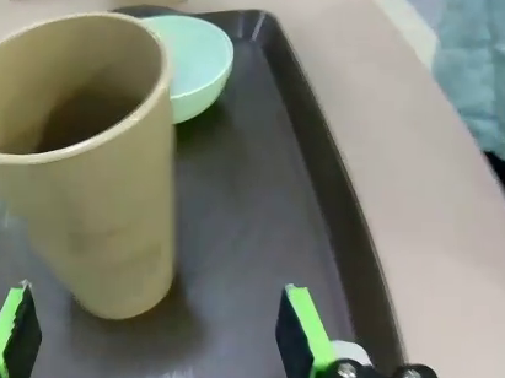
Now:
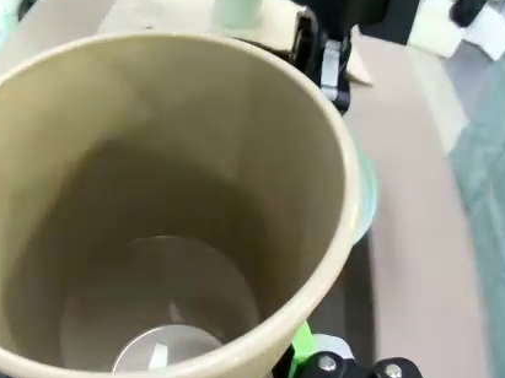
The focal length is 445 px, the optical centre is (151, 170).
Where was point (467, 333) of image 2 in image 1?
[440, 131]
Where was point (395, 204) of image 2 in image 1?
[323, 40]
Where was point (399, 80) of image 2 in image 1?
out of view
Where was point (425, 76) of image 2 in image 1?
out of view
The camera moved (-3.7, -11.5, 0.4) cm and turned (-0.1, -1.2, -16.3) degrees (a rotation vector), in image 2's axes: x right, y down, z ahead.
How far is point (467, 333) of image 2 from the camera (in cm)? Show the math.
Match in image 1: (440, 131)
Lens distortion: too large to triangulate
Estimated depth ≈ 32.7 cm
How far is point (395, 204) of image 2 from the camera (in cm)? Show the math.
Match in image 1: (323, 40)
Lens distortion: too large to triangulate
Estimated depth ≈ 42.0 cm
